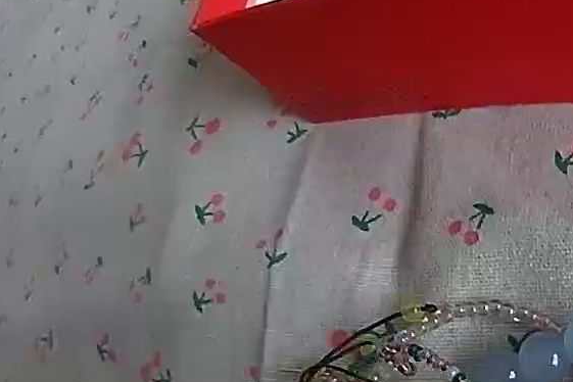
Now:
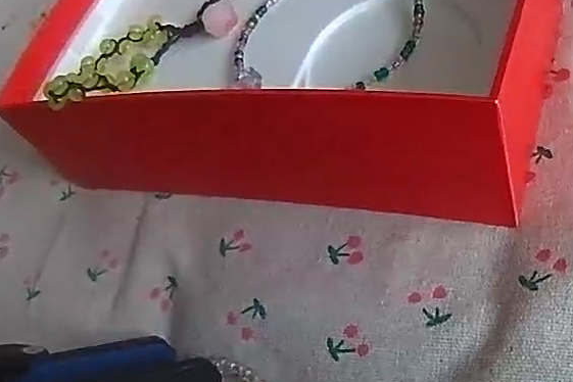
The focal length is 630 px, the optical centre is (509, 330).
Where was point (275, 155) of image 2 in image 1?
out of view
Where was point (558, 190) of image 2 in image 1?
out of view
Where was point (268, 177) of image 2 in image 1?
out of view
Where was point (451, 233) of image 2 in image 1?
out of view
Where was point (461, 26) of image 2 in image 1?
out of view
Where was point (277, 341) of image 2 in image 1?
out of view
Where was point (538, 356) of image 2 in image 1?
out of view
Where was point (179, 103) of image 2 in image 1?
out of view
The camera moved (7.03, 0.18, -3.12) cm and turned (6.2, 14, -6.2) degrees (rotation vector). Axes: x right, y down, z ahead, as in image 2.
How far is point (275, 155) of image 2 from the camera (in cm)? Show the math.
In image 1: out of view, so can't triangulate
Estimated depth ≈ 15.8 cm
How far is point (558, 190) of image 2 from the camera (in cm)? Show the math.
In image 1: out of view, so can't triangulate
Estimated depth ≈ 17.7 cm
